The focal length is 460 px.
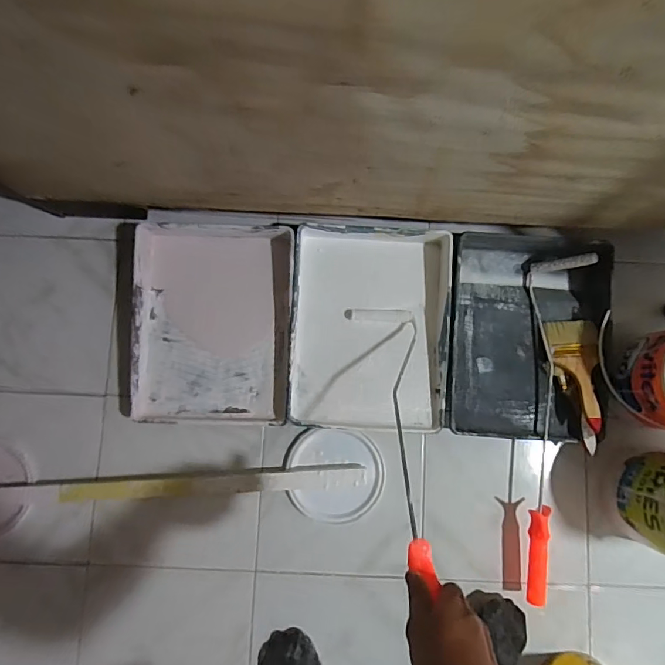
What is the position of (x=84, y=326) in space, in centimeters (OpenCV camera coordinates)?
(-47.5, -1.1, 88.4)

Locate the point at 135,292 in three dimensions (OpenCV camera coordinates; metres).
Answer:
(-0.354, -0.071, 0.831)

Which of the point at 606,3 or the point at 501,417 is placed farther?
the point at 501,417

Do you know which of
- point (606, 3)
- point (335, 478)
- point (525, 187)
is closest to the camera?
point (606, 3)

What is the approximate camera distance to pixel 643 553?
0.829 m

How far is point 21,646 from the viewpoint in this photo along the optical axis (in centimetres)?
83.3

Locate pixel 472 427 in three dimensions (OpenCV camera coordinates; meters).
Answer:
(0.250, 0.170, 0.822)

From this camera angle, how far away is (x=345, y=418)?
828mm

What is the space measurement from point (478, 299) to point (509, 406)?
20.5 centimetres

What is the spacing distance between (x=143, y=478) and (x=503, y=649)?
68.6cm

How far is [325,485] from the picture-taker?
0.814 m

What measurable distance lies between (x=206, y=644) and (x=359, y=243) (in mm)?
773

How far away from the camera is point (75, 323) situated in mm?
888

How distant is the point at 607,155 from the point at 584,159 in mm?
25

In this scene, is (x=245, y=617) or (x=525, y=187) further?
(x=245, y=617)

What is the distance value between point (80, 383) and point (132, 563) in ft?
1.144

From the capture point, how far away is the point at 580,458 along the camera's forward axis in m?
0.859

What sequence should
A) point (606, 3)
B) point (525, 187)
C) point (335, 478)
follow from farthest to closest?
point (335, 478)
point (525, 187)
point (606, 3)

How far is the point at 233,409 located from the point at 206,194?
38.5 centimetres

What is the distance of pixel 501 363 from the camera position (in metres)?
0.850

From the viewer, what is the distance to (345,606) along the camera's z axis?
830 mm

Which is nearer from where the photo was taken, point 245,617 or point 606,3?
point 606,3

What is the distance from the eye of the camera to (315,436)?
0.852 meters
